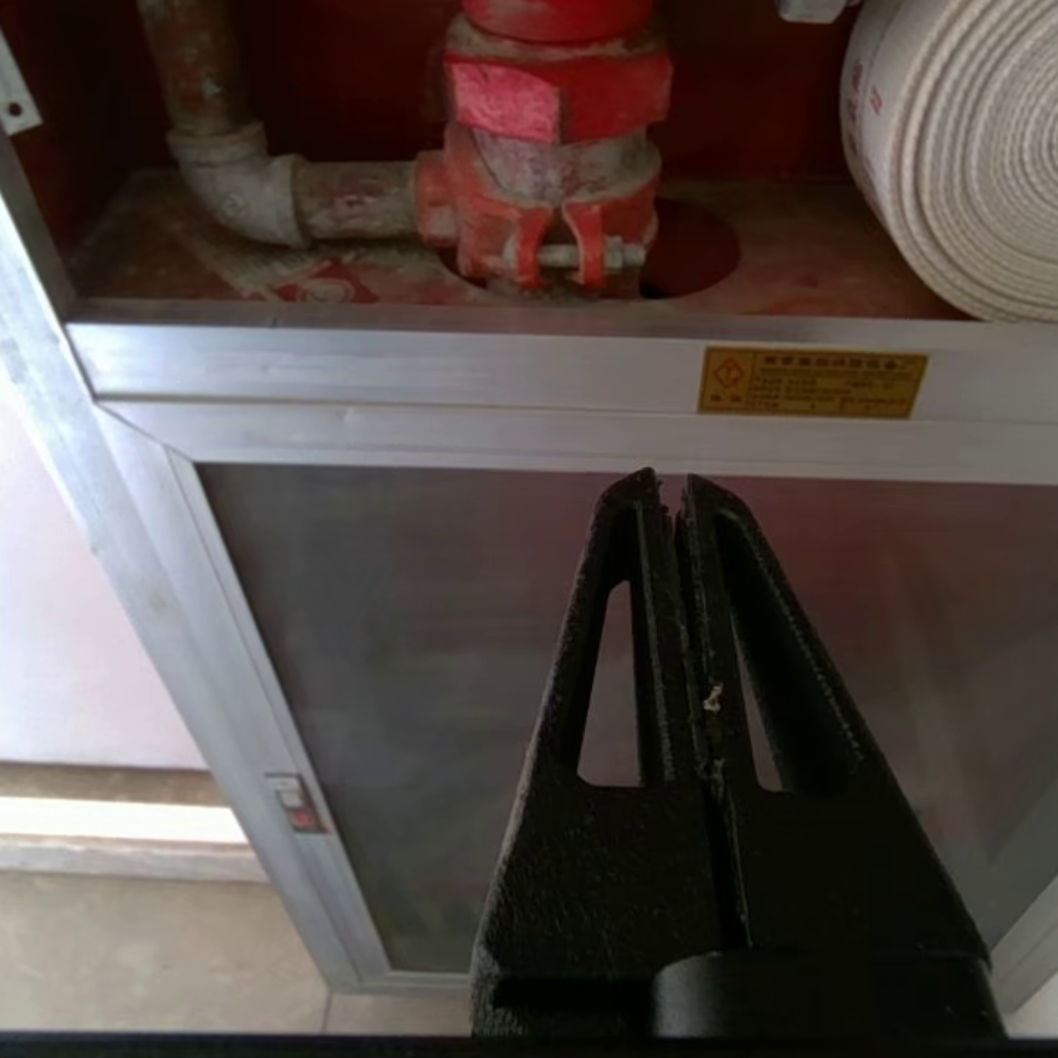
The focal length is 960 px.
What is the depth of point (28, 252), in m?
0.372
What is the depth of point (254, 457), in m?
0.446
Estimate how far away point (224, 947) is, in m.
1.154
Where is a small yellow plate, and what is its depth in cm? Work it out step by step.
Location: (811, 384)
Opposite edges: (699, 378), (922, 385)
Size in pixels = √((922 − 699)² + (385 − 378)²) = 223 px
Actual size ≈ 9.4 cm
Distance = focal length × actual size / size in pixels = 960 × 9.4 / 223 = 40.5 cm
